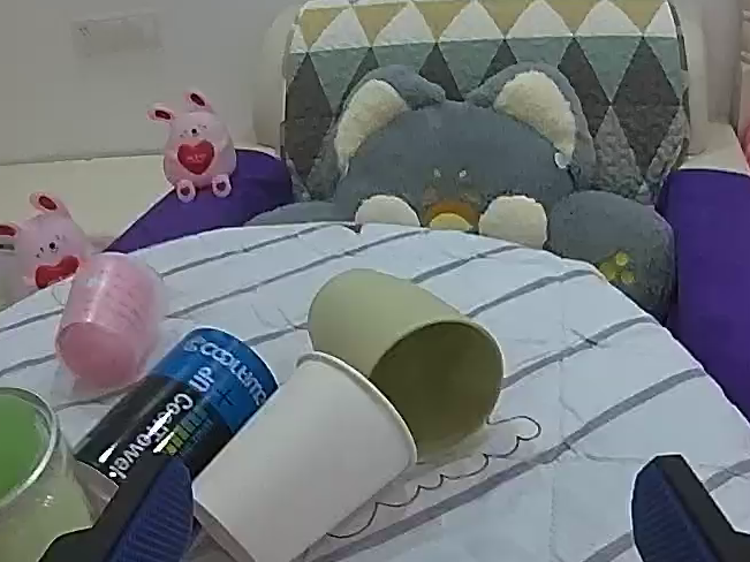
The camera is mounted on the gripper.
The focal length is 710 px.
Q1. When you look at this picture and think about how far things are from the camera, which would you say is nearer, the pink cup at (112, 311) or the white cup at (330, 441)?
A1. The white cup

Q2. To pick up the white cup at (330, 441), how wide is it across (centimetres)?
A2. Approximately 5.9 cm

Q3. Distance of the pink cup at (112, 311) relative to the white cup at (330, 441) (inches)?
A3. Approximately 7.7 in

